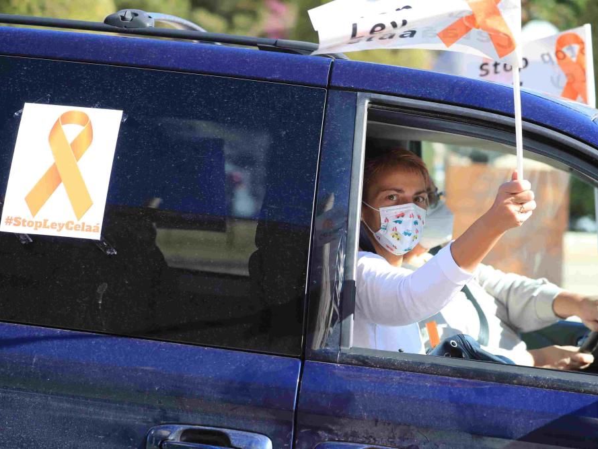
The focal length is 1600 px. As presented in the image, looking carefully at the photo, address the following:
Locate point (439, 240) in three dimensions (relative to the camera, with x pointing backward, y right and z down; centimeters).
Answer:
(-613, 54, 6)

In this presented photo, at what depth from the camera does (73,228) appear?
374cm

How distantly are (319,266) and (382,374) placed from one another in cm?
29

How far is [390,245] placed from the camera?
15.5 ft

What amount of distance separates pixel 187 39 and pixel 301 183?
987 millimetres

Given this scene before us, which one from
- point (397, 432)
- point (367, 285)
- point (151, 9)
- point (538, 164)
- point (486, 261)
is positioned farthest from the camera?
point (151, 9)

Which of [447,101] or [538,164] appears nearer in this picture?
[447,101]

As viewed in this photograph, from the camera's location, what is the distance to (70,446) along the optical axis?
3.55 metres

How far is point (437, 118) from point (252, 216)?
550 mm

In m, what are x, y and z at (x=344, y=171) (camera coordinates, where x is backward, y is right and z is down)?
(-3.70, 0.11, -0.12)

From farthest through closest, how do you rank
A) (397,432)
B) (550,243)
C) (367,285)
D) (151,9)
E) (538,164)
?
(151,9), (538,164), (550,243), (367,285), (397,432)

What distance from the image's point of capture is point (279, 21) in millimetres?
40506

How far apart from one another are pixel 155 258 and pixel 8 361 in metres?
0.41

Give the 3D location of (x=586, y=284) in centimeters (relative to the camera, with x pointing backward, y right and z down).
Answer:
(-1730, 312, 65)

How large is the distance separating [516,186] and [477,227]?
17 cm

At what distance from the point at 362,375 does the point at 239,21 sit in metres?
38.6

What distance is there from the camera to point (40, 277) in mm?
3736

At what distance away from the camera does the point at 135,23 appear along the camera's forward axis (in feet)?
15.3

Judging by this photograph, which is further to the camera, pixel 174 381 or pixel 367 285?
pixel 367 285

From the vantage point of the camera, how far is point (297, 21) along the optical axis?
20.5m

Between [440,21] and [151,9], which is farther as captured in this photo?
[151,9]

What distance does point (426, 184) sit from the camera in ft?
17.4

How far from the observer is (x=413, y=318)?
13.7ft
